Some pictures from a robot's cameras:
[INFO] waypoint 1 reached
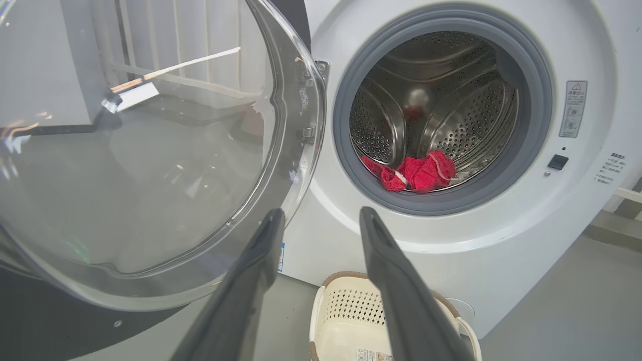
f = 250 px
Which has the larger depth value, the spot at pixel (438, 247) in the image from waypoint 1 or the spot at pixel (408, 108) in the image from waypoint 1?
The spot at pixel (408, 108) in the image from waypoint 1.

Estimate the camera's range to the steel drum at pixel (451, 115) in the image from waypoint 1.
Approximately 24.9 inches.

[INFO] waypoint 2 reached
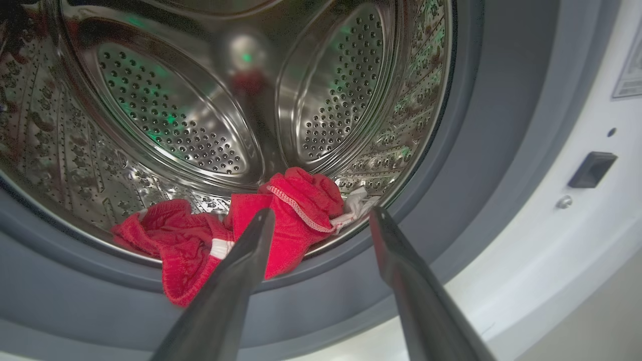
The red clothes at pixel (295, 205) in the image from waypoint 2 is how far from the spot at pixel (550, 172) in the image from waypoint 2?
Approximately 6.1 inches.

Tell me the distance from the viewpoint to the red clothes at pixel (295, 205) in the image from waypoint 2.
Approximately 7.8 inches.

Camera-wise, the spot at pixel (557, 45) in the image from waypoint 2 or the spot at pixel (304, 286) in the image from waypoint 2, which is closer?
The spot at pixel (557, 45) in the image from waypoint 2.

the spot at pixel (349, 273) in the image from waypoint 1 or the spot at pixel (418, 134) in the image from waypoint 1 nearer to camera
The spot at pixel (349, 273) in the image from waypoint 1.

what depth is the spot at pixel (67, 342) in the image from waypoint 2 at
Approximately 5.7 inches.

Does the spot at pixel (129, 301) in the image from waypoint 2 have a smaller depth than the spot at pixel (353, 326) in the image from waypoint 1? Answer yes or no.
Yes.

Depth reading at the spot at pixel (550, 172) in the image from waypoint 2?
Approximately 4.1 inches.

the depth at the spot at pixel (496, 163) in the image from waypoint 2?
Approximately 3.8 inches.

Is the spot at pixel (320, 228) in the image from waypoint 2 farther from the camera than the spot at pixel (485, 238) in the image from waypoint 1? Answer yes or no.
No.

